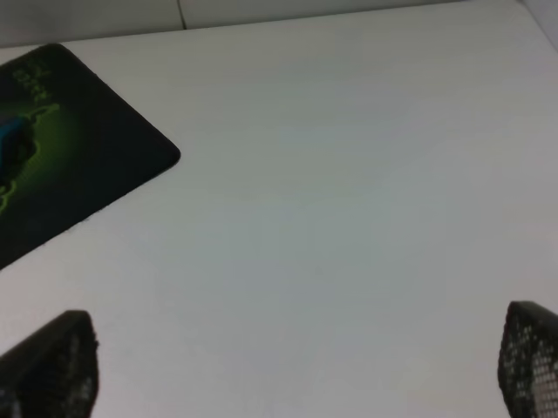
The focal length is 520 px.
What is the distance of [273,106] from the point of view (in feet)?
1.818

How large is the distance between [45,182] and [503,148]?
43.2cm

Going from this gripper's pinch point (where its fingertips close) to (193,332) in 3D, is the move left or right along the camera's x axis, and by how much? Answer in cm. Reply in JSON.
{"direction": "left", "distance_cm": 6.9}

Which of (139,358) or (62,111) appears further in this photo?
(62,111)

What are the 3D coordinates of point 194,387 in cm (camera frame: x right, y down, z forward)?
(-5.8, 12.4, 37.4)

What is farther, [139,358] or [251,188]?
[251,188]

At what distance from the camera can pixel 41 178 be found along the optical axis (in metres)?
0.505

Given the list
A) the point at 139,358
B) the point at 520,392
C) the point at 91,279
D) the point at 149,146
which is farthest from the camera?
the point at 149,146

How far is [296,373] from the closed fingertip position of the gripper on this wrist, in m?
0.269

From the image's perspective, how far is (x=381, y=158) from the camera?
19.61 inches

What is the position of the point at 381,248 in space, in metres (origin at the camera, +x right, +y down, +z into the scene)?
(0.086, 0.030, 0.435)

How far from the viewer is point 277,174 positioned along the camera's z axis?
0.495 metres

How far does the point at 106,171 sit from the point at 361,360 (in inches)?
11.70

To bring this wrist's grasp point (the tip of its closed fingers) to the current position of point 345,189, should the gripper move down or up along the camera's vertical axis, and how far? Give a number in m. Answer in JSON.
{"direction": "up", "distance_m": 0.052}

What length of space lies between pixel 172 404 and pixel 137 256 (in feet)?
0.436

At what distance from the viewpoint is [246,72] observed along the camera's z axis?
593mm

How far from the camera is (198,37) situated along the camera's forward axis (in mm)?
641

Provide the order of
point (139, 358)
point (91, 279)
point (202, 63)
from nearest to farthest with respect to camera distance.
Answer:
point (139, 358), point (91, 279), point (202, 63)

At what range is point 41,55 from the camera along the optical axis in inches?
24.87

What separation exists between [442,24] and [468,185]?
0.250m

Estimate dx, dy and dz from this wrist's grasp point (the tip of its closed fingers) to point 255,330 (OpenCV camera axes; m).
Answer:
(-0.022, 0.059, 0.278)

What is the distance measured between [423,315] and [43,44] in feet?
1.796

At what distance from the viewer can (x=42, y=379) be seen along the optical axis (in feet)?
0.310

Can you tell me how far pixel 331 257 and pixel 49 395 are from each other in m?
0.347

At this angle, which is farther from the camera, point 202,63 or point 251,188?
point 202,63

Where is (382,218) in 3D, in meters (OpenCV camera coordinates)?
(0.091, 0.005, 0.455)

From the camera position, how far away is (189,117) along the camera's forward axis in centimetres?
55.2
